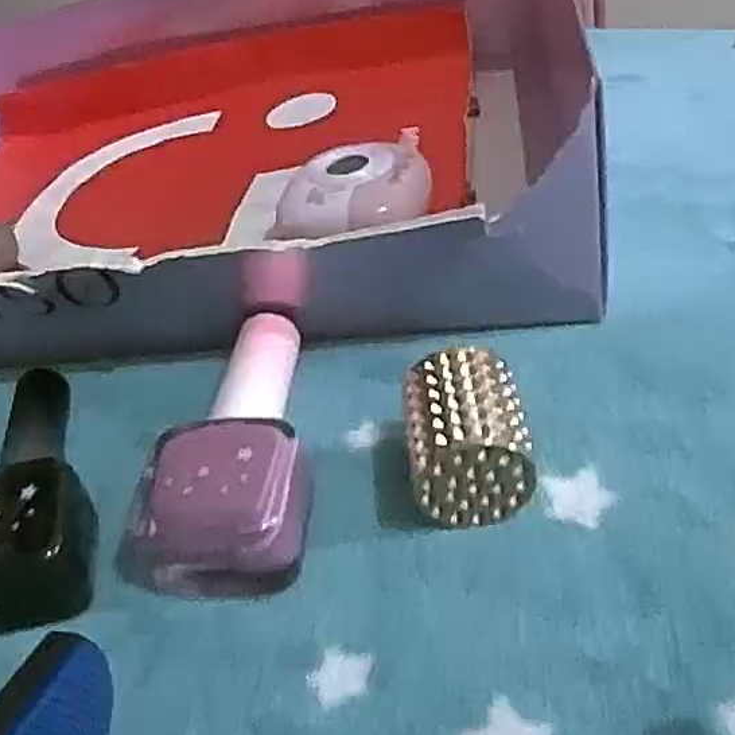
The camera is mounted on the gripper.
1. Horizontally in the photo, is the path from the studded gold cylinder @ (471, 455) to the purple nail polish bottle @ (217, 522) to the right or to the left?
Left.
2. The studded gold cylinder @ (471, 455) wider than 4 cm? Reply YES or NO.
NO.
